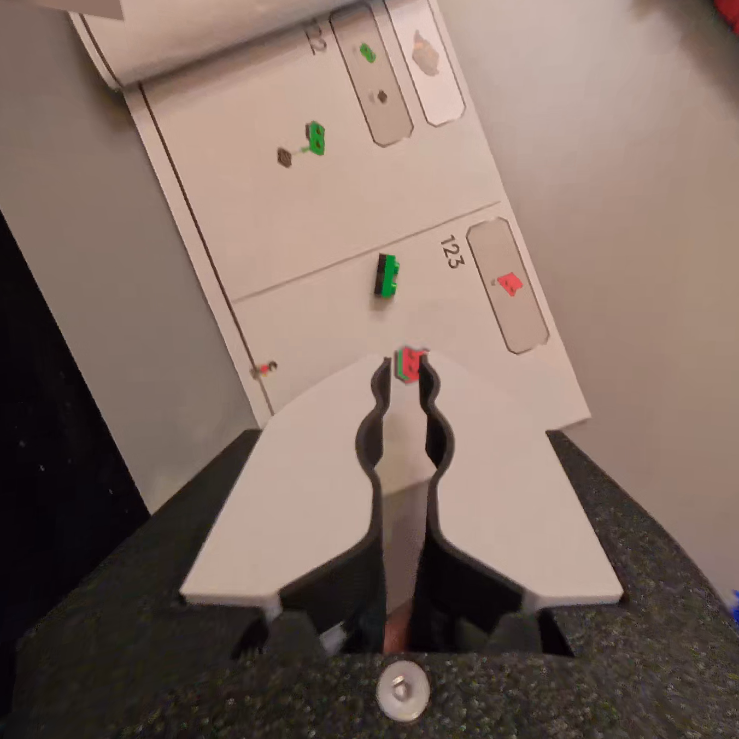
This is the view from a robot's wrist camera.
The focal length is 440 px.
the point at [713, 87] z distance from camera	6.6 in
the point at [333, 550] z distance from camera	2.7 in
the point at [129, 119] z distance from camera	7.4 in
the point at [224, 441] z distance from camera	7.2 in
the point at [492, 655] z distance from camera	2.1 in
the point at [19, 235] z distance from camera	7.5 in
